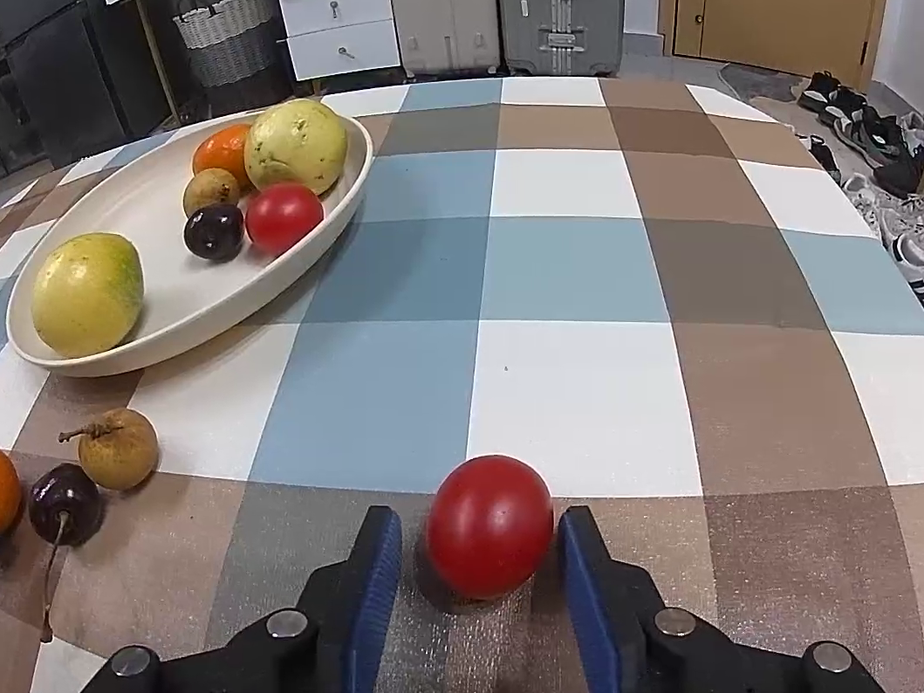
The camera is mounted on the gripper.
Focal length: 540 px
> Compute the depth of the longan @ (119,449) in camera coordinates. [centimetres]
About 15.0 cm
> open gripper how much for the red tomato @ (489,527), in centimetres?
About 3.1 cm
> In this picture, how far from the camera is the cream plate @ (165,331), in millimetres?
About 169 mm
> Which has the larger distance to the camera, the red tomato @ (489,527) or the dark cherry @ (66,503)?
The dark cherry
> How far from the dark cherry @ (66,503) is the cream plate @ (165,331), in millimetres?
About 72 mm
